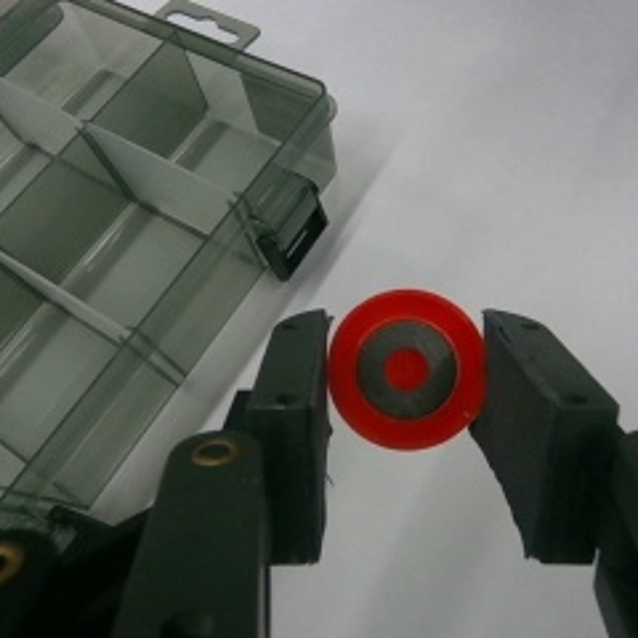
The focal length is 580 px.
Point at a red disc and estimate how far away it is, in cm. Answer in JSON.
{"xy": [394, 307], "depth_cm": 8.7}
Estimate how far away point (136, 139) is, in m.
0.205
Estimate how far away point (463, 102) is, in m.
0.227
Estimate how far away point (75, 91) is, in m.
0.245
